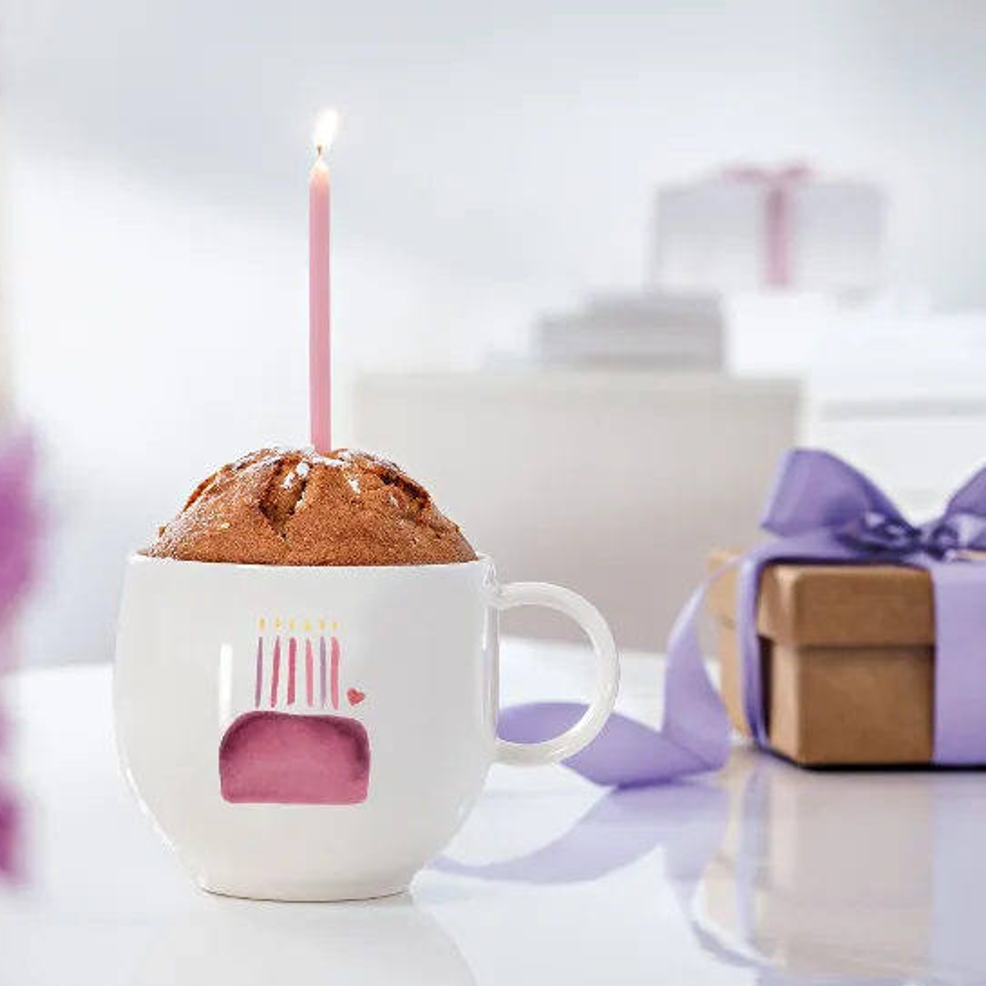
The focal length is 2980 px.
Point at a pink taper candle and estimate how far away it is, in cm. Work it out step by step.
Position in the image: (319, 286)
Edges: (319, 449), (330, 109)
Size in the image = sqrt((330 - 319)**2 + (449 - 109)**2) = 340 px
Physical size ~ 8.8 cm
Distance = focal length * physical size / size in the image = 2980 * 8.8 / 340 = 77.1 cm
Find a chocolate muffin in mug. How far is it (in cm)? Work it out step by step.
Position in the image: (310, 514)
Edges: (165, 525), (462, 532)
Size in the image = sqrt((462 - 165)**2 + (532 - 525)**2) = 297 px
Physical size ~ 7.7 cm
Distance = focal length * physical size / size in the image = 2980 * 7.7 / 297 = 77.3 cm
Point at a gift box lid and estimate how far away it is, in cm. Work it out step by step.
Position in the image: (834, 603)
Edges: (708, 594), (934, 612)
Size in the image = sqrt((934 - 708)**2 + (612 - 594)**2) = 227 px
Physical size ~ 7.4 cm
Distance = focal length * physical size / size in the image = 2980 * 7.4 / 227 = 97.1 cm
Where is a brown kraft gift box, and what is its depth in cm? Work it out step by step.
Position in the image: (836, 661)
Edges: (710, 558), (932, 748)
Size in the image = sqrt((932 - 710)**2 + (748 - 558)**2) = 292 px
Physical size ~ 9.5 cm
Distance = focal length * physical size / size in the image = 2980 * 9.5 / 292 = 97.0 cm
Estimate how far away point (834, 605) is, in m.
0.970
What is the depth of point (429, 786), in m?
0.761
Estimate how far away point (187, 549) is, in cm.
78.0
